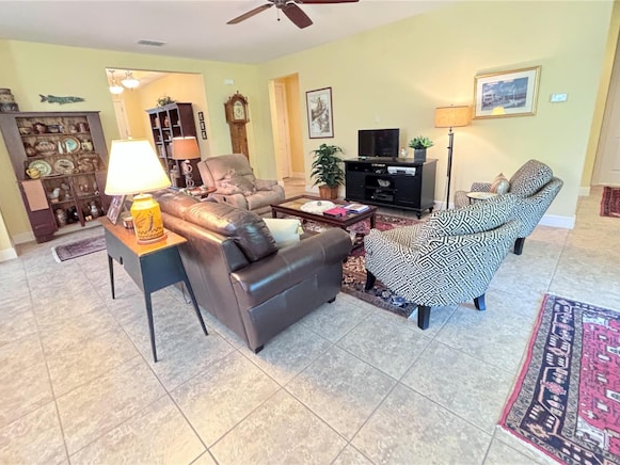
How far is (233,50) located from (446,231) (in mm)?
4913

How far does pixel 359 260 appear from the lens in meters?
2.97

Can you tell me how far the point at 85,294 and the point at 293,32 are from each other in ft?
13.6

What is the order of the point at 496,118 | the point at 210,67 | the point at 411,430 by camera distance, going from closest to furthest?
the point at 411,430
the point at 496,118
the point at 210,67

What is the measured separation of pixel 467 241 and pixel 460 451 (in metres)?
0.96

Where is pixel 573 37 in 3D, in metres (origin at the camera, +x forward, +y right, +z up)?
(3.16, 2.66, 1.97)

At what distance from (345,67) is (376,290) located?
3982 mm

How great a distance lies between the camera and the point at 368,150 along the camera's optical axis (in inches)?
189

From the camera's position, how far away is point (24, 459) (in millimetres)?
1286

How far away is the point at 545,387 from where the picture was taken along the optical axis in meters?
1.52

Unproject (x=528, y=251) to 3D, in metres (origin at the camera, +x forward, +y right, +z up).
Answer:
(3.05, 2.14, -0.18)

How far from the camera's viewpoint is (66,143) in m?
4.32

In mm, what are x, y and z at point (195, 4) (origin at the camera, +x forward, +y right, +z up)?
(3167, -1199, 2385)

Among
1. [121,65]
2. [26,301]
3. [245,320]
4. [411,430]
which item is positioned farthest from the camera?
[121,65]

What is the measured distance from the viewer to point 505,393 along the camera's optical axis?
151 centimetres

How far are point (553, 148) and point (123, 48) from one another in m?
5.84

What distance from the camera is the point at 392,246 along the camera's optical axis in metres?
1.96

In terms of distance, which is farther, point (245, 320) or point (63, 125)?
point (63, 125)

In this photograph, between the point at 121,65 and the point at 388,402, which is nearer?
the point at 388,402

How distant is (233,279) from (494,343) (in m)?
1.58

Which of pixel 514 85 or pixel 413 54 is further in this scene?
pixel 413 54

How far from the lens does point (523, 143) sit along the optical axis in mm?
3651

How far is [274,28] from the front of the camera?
4.07 m
